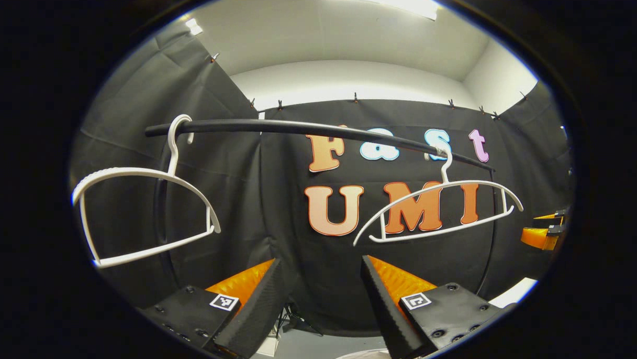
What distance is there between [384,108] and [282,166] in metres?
0.917

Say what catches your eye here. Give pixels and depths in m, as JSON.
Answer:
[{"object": "black rail", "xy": [301, 127], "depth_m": 0.212}]

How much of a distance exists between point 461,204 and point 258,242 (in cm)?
118.8

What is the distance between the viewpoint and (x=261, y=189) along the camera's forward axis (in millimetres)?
1022

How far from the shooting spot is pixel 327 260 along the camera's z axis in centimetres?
86.3

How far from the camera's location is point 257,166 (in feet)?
3.438

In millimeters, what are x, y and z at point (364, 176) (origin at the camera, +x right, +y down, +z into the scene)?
(259, -18, 915)

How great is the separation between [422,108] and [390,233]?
1.030 metres

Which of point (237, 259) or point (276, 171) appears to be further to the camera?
point (276, 171)

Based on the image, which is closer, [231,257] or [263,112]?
[231,257]

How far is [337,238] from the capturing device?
873mm

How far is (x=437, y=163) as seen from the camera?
800 millimetres

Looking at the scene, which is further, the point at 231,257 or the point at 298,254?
the point at 298,254

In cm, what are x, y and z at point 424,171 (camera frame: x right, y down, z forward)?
(61.0, -5.9, 82.5)

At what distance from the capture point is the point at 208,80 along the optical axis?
610 millimetres

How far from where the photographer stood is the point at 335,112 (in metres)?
1.196

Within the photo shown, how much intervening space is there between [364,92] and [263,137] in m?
0.999

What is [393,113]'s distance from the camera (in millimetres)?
1071
